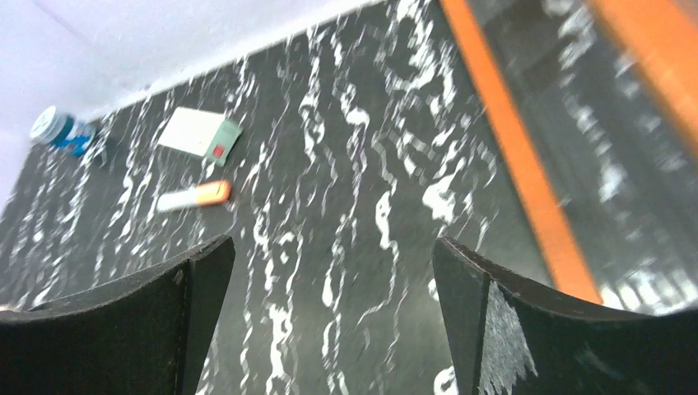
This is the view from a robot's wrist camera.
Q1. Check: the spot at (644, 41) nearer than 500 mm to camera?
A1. yes

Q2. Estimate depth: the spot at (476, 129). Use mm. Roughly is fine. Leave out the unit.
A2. 323

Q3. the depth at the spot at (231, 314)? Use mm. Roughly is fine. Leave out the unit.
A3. 364

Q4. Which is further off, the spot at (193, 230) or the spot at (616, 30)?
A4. spot at (193, 230)

